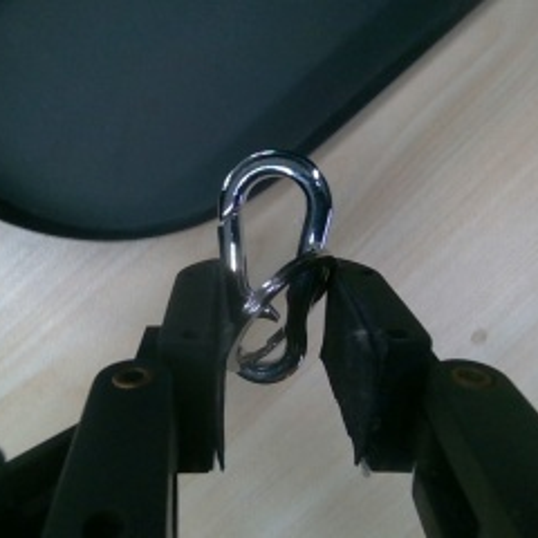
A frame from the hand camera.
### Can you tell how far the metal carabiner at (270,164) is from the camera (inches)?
Somewhere near 3.8 inches.

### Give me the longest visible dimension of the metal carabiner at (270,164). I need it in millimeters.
Around 49 millimeters long.

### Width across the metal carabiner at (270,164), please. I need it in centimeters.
Something like 2.1 centimeters.

